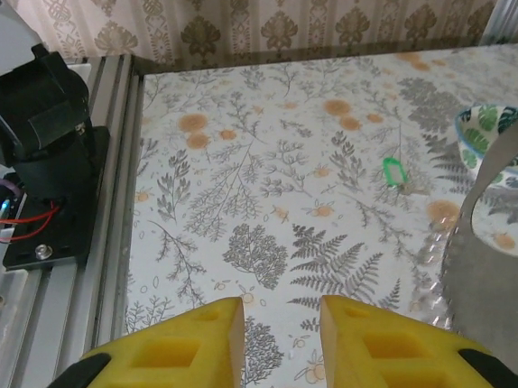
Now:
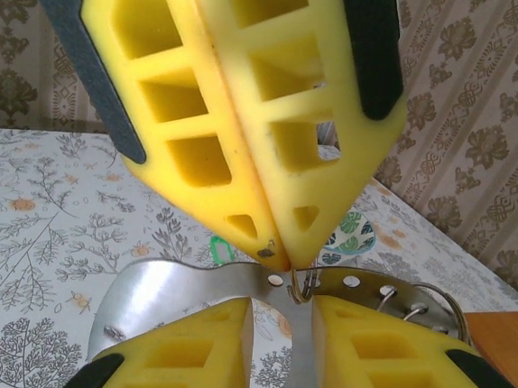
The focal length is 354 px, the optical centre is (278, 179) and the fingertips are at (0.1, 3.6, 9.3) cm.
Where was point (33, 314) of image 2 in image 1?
[250, 221]
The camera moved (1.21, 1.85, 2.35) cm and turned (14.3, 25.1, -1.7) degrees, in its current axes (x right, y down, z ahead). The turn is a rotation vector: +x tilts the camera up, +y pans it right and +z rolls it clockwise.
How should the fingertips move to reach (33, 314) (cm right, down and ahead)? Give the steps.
Same point in image 1: (250, 221)
Lens distortion: too large to triangulate
Depth by eye ≈ 26.8 cm
Right of the camera ≈ -18.9 cm
Down from the camera ≈ 10.4 cm
Offset = (right, down, depth) - fingertips = (-18.9, 10.4, 26.8) - (0.1, 3.6, 9.3) = (-19.0, 6.8, 17.5) cm
Would the fingertips close on that exact spot? no
